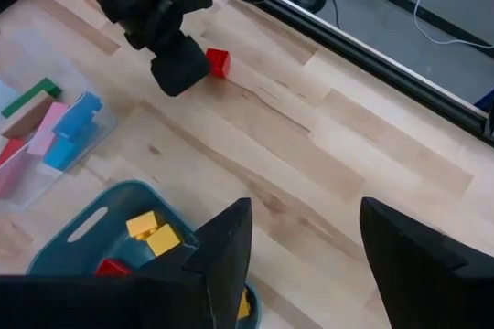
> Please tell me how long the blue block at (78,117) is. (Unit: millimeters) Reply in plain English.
About 65 mm.
